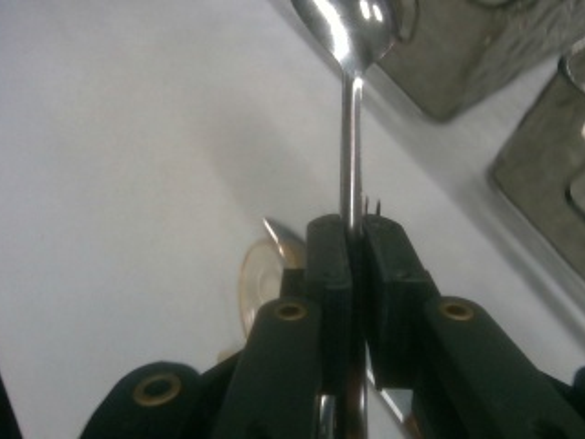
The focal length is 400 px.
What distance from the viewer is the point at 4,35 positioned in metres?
0.27

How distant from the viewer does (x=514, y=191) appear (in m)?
0.19

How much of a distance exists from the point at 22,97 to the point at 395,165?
0.729ft

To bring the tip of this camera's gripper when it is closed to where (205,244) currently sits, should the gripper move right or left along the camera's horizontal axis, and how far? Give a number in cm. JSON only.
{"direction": "left", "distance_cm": 5.8}

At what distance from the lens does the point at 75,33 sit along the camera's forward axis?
26.2 cm

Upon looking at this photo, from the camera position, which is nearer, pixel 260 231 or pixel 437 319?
pixel 437 319

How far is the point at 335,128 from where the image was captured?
0.727ft

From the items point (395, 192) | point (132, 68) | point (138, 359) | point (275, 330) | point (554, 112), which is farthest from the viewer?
point (132, 68)

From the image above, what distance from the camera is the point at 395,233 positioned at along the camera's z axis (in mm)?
91

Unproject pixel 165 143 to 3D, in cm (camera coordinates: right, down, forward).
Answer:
(-7.0, -4.2, 22.5)

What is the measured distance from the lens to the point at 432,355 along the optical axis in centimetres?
6.4

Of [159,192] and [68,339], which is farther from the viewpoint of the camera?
[159,192]

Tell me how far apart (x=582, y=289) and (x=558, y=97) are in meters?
0.09

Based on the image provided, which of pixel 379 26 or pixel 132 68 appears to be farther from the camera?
pixel 132 68

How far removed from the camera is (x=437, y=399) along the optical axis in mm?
63

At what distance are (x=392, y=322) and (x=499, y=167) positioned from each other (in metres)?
0.15

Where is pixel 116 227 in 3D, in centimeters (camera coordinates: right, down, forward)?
(-8.9, 0.4, 20.7)

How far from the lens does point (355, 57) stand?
97mm

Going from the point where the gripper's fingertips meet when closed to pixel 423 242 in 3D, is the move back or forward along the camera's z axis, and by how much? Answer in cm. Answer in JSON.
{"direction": "forward", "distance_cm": 8.1}

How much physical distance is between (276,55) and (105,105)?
0.346 ft

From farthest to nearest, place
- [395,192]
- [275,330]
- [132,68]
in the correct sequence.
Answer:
1. [132,68]
2. [395,192]
3. [275,330]

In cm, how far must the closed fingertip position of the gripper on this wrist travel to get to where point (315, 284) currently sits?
3.8

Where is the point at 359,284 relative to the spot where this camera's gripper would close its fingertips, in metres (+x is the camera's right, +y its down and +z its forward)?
(-0.001, 0.008, -0.023)

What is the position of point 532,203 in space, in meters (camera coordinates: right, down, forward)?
(0.115, -0.007, 0.182)

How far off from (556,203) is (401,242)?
0.405ft

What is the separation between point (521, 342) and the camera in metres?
0.17

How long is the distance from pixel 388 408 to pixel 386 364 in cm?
10.6
